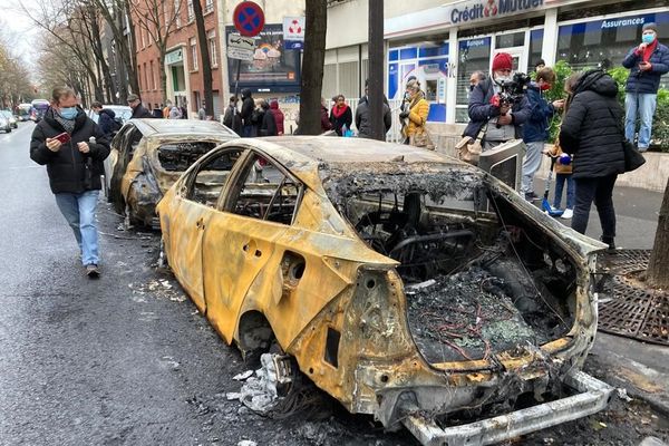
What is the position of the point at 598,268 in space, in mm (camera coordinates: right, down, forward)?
(2602, 446, 5270)

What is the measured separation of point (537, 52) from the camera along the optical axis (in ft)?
42.1

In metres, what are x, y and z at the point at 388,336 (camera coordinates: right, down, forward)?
(0.25, 0.53, 2.52)

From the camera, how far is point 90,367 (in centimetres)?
384

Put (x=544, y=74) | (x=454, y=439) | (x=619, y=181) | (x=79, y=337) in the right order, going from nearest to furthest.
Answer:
(x=454, y=439)
(x=79, y=337)
(x=544, y=74)
(x=619, y=181)

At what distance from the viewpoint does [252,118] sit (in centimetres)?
1423

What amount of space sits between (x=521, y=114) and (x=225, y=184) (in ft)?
13.8

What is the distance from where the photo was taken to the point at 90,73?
148 ft

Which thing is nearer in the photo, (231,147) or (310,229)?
(310,229)

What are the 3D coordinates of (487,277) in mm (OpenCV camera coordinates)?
(1022, 361, 3561)

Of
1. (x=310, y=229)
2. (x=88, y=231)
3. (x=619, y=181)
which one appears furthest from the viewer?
(x=619, y=181)

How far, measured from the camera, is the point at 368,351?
8.18 ft

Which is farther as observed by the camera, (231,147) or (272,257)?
(231,147)

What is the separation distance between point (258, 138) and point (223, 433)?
2.19 m

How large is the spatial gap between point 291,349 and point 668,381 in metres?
2.59

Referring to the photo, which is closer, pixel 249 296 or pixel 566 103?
pixel 249 296

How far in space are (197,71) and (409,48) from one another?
18.0 meters

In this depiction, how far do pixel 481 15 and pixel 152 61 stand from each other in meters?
35.3

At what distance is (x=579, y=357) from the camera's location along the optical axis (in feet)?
9.70

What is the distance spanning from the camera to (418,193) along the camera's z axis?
345cm

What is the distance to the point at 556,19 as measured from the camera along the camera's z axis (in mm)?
12172

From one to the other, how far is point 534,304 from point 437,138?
36.0 ft

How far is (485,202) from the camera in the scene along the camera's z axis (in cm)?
382
